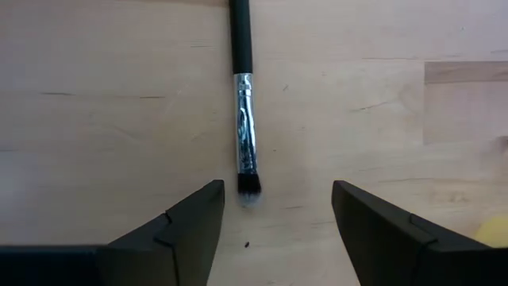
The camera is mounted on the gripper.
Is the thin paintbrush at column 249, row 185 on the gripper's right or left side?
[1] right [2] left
[2]
